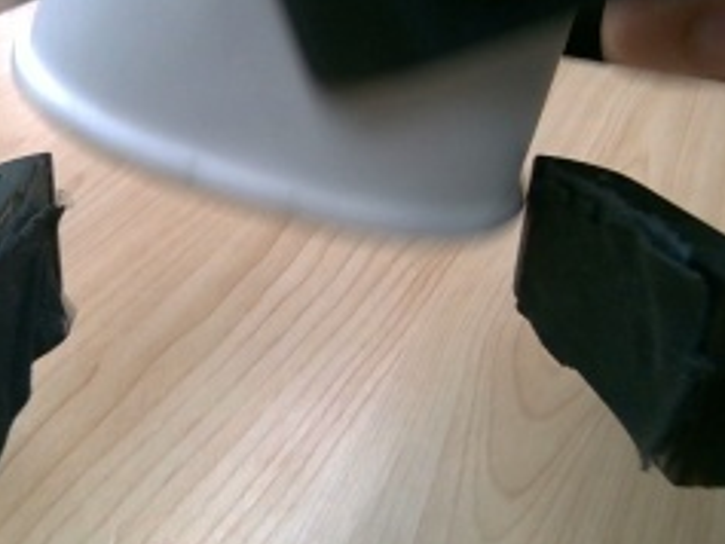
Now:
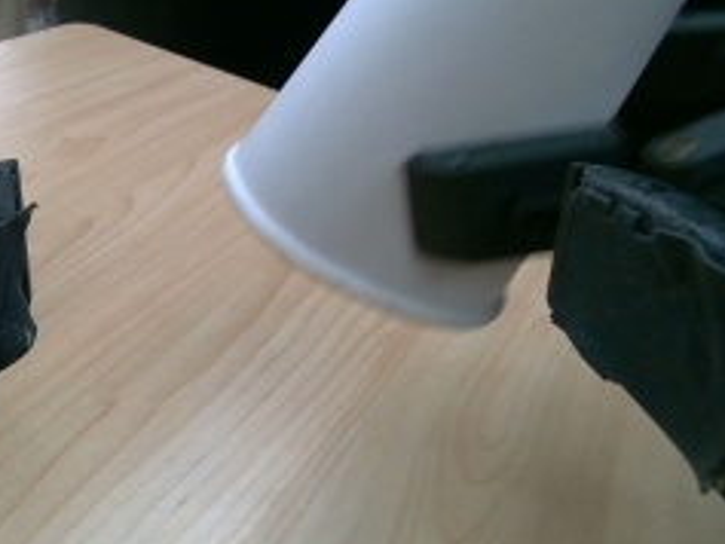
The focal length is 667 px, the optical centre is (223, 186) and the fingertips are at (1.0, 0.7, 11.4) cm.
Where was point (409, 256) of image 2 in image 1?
[321, 103]
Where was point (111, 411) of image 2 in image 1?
[94, 378]
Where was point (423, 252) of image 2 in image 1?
[326, 80]
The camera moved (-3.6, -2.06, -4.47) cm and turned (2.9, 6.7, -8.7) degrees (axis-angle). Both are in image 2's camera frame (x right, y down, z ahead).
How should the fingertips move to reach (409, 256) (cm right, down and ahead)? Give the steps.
In image 1: (321, 103)
Lens distortion: small
Corrected for the turn = (321, 103) rotated by (-2.9, -6.7, 8.7) degrees = (251, 147)
Parallax in x = 251 - 409 = -158 px
Pixels from centre = 251 - 223 = 28 px
Depth = (focal length * move right - pixels from centre * move ahead) / parallax = (667 * (-3.6) - 28 * (-4.47)) / (-158) = (-2401.2 - (-125.16)) / (-158) = -2276.04 / (-158) = 14.4 cm
Right of the camera = (x - centre x) * depth / focal length = (409 - 223) * 14.4 / 667 = 4.0 cm
Down from the camera = (y - centre y) * depth / focal length = (256 - 186) * 14.4 / 667 = 1.5 cm
From the fingertips = (right, down, depth) - fingertips = (4.0, 1.5, 14.4) - (1.0, 0.7, 11.4) = (3.0, 0.8, 3.0) cm
Is that point where the fingertips would close? no
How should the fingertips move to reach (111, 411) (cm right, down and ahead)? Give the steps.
In image 1: (94, 378)
Lens distortion: small
Corrected for the turn = (94, 378) rotated by (-2.9, -6.7, 8.7) degrees = (-24, 393)
Parallax in x = -24 - 111 = -135 px
Pixels from centre = -24 - 223 = -247 px
Depth = (focal length * move right - pixels from centre * move ahead) / parallax = (667 * (-3.6) - (-247) * (-4.47)) / (-135) = (-2401.2 - 1104.09) / (-135) = -3505.29 / (-135) = 26.0 cm
Right of the camera = (x - centre x) * depth / focal length = (111 - 223) * 26.0 / 667 = -4.4 cm
Down from the camera = (y - centre y) * depth / focal length = (411 - 186) * 26.0 / 667 = 8.8 cm
From the fingertips = (right, down, depth) - fingertips = (-4.4, 8.8, 26.0) - (1.0, 0.7, 11.4) = (-5.4, 8.1, 14.6) cm
Is that point where the fingertips would close? no
